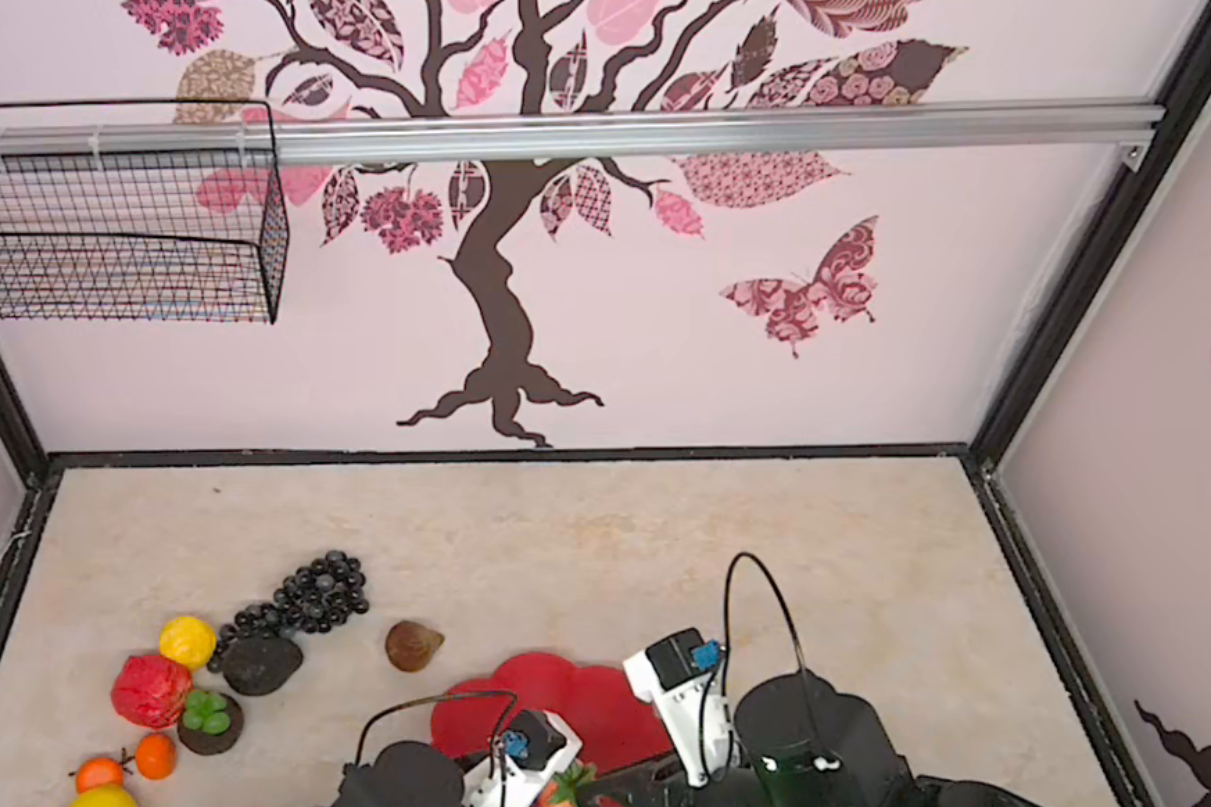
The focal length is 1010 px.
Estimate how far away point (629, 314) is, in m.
1.15
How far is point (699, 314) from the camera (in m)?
1.14
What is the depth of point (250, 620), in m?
1.04
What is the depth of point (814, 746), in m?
0.51
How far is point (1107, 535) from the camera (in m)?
1.16
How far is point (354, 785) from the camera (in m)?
0.58
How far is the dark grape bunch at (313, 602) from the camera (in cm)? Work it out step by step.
Edge pixels: (261, 634), (365, 570)
Physical size ≈ 12.8 cm
Size in the image = sqrt((365 - 261)^2 + (634 - 570)^2) = 122 px
Distance = focal length * physical size / size in the image = 1010 * 12.8 / 122 = 106.0 cm
